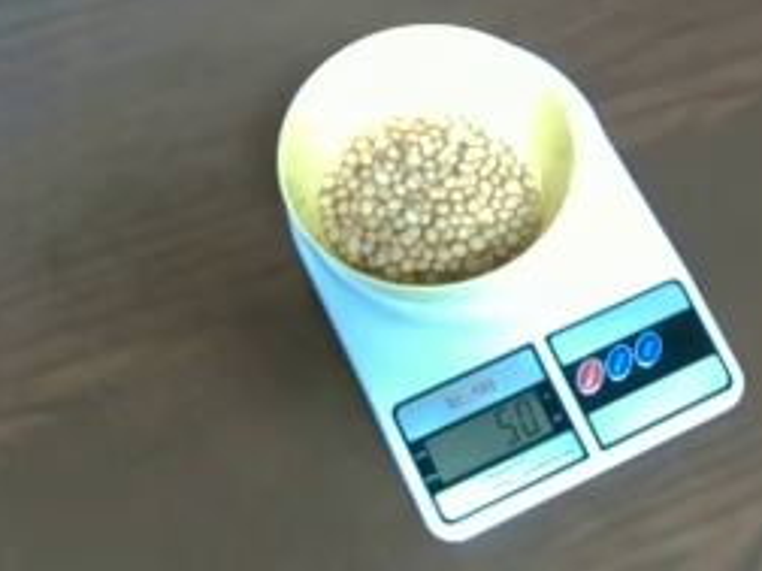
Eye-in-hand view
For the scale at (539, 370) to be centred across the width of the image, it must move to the left.
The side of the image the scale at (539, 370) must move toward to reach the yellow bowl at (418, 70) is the left.
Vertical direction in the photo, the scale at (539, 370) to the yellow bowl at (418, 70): up.
